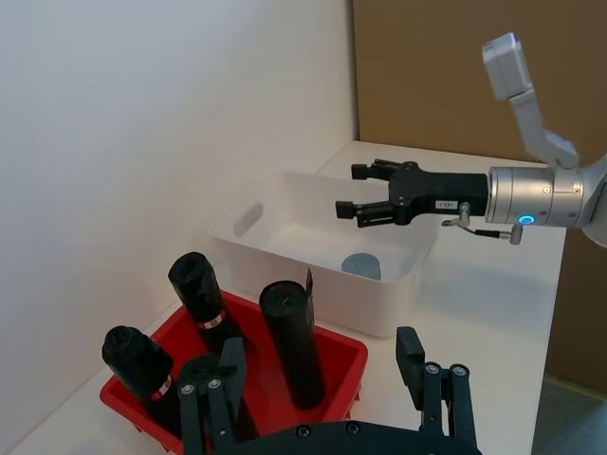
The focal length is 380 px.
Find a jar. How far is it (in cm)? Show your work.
Position in the image: (360, 266)
Edges: (344, 260), (380, 268)
Apparent size = √((380 − 344)² + (268 − 260)²) = 37 px
True size ≈ 4.8 cm
Distance = focal length × true size / apparent size = 380 × 4.8 / 37 = 49.3 cm
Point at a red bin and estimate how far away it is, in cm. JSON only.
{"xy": [356, 352], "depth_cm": 39.2}
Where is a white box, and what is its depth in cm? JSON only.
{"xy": [349, 308], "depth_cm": 46.0}
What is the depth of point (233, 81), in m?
0.594
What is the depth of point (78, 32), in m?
0.391
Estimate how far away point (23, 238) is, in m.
0.385
